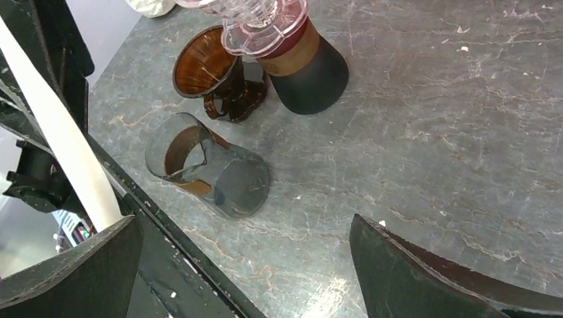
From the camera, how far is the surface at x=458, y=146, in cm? ~38.2 cm.
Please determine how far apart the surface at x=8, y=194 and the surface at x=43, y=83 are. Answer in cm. ~42.9 cm.
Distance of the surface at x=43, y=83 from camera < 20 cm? Yes.
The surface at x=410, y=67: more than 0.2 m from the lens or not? Yes.
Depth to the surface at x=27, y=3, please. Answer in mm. ~155 mm.
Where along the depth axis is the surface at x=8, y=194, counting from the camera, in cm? ~47.2 cm.
